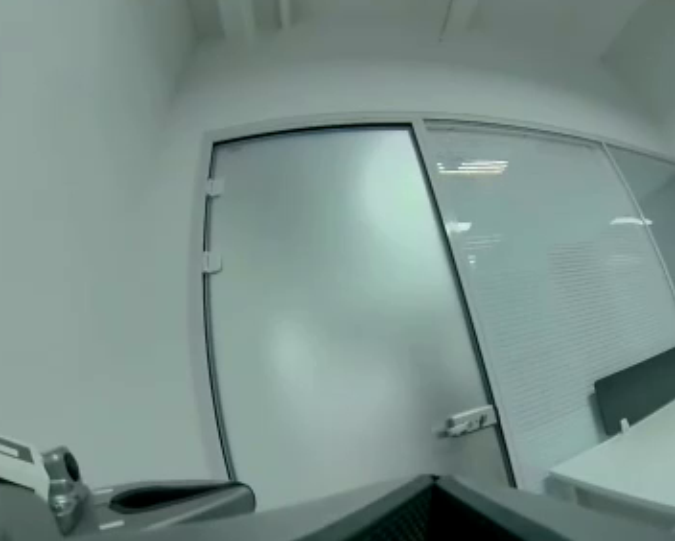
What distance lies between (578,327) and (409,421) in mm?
751

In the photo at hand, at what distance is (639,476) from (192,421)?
1254 millimetres

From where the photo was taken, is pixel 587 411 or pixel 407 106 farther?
pixel 407 106

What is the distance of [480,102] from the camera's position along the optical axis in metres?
1.356

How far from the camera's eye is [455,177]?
114.3 centimetres

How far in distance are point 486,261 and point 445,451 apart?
0.685 meters

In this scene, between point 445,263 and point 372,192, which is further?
point 372,192

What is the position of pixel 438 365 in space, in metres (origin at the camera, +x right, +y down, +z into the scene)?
(0.308, 0.296, 0.839)

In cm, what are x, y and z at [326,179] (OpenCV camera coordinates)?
(-4.8, -35.1, 117.0)

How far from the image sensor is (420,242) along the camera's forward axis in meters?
1.030

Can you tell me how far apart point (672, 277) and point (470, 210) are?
3.923 ft

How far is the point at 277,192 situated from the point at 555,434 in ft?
4.407

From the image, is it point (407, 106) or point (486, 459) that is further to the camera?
point (407, 106)

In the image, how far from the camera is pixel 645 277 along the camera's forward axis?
0.889 m

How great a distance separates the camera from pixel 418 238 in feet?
3.399

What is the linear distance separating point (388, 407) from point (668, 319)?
142.2 cm

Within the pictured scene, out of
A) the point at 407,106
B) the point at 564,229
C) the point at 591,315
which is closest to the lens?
the point at 591,315

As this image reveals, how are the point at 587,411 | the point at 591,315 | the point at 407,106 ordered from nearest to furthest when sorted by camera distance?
1. the point at 587,411
2. the point at 591,315
3. the point at 407,106

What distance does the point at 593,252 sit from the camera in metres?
0.964

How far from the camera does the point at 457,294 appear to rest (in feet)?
3.074

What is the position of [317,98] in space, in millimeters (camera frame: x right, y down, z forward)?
(-128, -798, 1362)

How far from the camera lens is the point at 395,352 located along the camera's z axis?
87.1cm

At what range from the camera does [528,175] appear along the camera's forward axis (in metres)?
1.149
